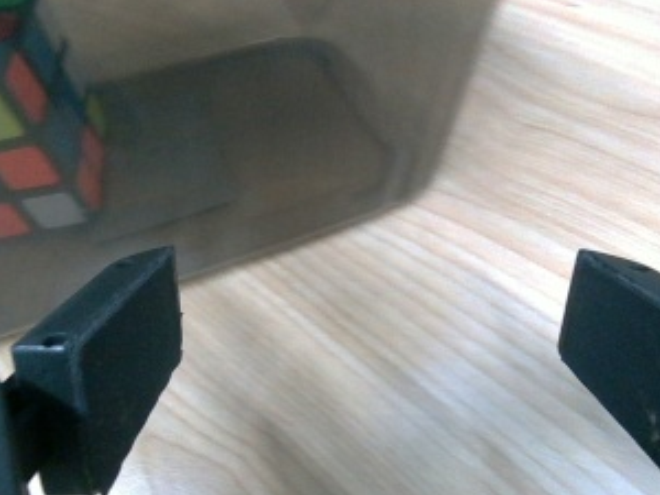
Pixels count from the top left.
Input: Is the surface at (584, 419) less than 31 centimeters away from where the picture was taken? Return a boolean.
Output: true
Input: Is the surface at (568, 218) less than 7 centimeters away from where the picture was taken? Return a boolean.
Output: false
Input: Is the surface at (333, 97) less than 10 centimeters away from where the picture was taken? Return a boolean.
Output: false
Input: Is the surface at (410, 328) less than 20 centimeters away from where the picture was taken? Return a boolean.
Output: true
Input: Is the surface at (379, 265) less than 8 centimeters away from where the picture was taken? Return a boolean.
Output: false
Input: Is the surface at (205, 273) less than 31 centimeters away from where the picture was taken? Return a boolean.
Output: true
